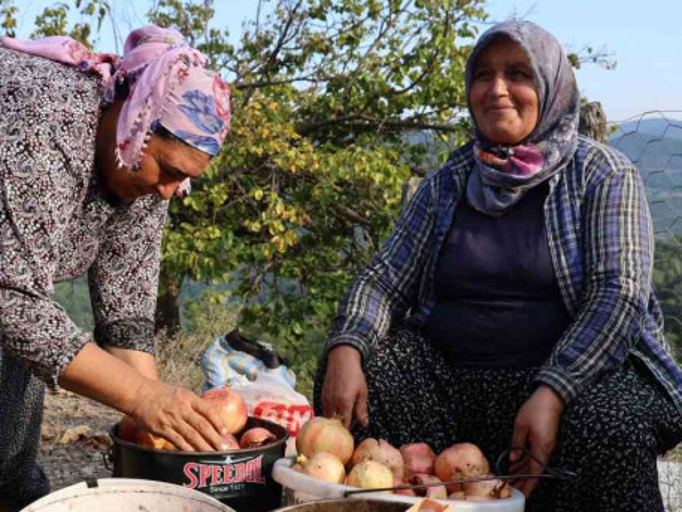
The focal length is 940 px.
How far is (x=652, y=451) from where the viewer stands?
2.47m

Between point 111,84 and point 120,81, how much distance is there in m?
0.02

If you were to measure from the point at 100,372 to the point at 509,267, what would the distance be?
1249 mm

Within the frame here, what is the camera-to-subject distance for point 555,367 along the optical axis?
2.54 meters

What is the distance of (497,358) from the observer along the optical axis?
112 inches

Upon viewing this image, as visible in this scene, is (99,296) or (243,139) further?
(243,139)

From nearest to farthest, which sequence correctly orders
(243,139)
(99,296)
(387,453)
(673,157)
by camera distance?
(387,453)
(99,296)
(673,157)
(243,139)

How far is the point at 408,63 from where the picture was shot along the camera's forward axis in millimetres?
6387

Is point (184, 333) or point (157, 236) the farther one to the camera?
point (184, 333)

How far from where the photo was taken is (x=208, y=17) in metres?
6.68

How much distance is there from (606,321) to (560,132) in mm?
618

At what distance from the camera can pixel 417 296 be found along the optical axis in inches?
122

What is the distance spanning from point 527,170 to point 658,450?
0.87 metres

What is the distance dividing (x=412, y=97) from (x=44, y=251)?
4.57m

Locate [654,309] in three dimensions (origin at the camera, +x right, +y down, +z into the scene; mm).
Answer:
(947, 162, 2866)

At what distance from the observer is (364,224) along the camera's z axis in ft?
20.9

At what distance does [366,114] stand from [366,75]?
0.27 m

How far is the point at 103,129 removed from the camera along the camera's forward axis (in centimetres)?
236

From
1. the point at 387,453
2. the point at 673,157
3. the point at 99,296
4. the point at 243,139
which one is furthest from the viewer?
the point at 243,139

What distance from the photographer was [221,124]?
2.31 metres

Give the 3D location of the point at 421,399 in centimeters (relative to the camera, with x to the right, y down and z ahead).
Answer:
(24, 44, 287)

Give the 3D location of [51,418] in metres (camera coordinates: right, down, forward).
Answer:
(-1.61, 0.91, 5.18)
